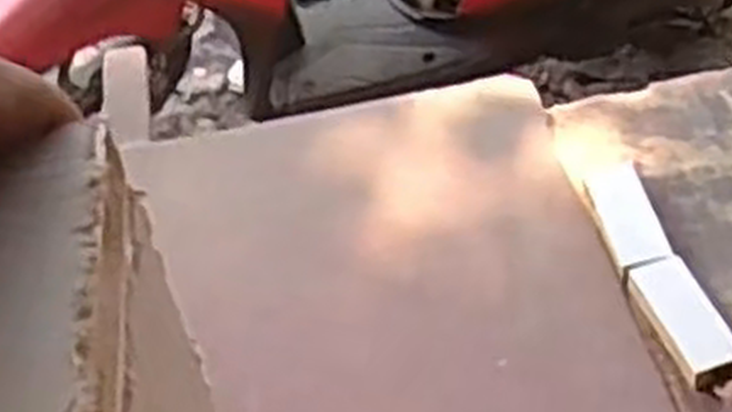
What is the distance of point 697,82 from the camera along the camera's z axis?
3.370 ft

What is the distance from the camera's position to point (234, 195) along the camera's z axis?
0.951 meters

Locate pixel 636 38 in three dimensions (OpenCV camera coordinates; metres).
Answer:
(0.574, -0.357, 2.487)

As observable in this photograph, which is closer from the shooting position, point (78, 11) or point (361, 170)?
point (361, 170)

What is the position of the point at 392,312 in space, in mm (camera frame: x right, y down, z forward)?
(19, 77, 863)

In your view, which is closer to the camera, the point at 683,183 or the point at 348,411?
the point at 348,411

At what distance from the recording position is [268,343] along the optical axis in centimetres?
83.4

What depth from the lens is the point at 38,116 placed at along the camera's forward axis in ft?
0.783

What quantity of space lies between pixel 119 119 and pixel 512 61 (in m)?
1.517

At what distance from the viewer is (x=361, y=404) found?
812 mm

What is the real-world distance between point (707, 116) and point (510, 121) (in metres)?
0.167

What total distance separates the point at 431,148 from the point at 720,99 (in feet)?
0.839

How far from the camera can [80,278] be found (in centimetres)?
21.6

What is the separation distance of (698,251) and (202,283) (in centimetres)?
36.7

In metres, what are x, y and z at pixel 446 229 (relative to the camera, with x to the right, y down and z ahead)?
(0.062, 0.018, 0.919)

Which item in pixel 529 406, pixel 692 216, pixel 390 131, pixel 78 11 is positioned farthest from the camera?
pixel 78 11

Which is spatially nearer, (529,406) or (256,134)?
(529,406)

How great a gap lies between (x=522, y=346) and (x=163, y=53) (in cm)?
157.7

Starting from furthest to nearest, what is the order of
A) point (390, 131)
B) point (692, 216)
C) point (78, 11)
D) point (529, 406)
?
point (78, 11) → point (390, 131) → point (692, 216) → point (529, 406)

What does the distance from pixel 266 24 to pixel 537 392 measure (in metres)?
1.293

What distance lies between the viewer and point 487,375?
0.826m

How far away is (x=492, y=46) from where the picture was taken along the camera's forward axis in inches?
94.37

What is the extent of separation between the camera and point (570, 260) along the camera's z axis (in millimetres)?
883
